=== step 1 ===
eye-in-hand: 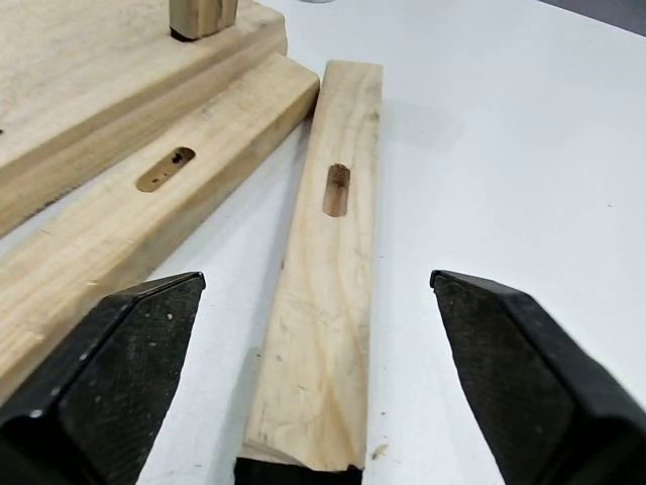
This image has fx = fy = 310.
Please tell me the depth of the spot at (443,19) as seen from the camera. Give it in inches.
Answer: 10.8 inches
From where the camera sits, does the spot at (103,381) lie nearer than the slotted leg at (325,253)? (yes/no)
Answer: yes
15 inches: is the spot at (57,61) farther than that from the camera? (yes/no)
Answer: no
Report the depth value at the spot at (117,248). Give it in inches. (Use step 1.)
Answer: 4.6 inches
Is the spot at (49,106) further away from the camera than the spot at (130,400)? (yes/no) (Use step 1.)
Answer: yes
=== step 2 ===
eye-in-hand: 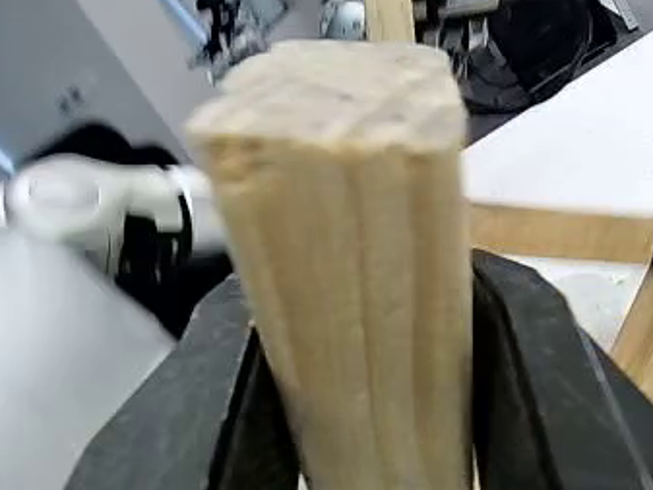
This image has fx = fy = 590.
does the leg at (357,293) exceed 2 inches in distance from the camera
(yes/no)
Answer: yes
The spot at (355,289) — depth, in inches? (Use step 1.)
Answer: 4.5 inches
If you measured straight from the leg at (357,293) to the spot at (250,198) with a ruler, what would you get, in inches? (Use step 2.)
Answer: 0.6 inches
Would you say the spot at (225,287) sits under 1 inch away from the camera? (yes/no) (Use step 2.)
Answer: no
